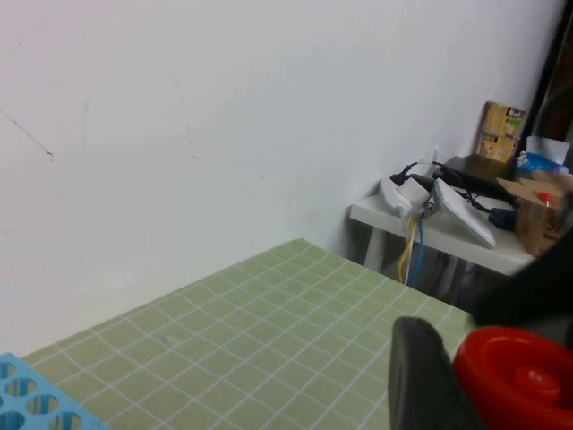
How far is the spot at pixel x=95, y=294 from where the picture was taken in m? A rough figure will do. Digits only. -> 0.7
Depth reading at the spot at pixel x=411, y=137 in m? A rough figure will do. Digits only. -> 1.3
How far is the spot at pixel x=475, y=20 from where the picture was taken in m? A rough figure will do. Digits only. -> 1.4
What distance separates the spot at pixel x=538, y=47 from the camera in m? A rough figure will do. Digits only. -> 1.9
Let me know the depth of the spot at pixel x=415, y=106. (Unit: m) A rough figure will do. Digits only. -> 1.2
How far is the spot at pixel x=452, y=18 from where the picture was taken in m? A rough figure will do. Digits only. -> 1.2
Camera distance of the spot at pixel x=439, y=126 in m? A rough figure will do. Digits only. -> 1.4
